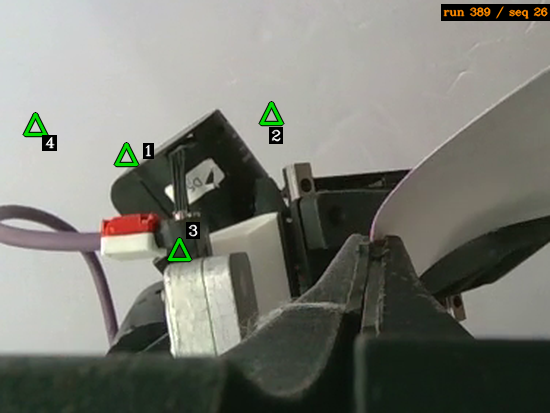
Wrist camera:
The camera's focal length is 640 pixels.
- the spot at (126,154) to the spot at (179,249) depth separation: 0.39 m
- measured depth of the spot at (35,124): 0.62 m
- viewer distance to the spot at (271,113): 0.60 m
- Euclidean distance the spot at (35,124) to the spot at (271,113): 0.21 m
